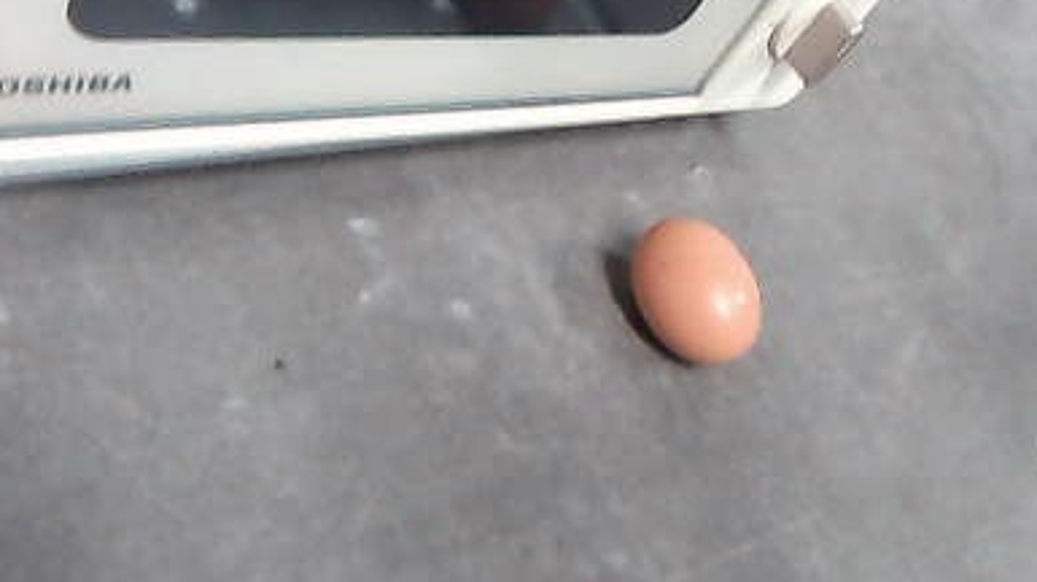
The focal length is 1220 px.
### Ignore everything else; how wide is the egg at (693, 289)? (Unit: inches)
Close to 1.9 in.

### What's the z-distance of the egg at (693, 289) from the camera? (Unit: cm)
Close to 45.1 cm.

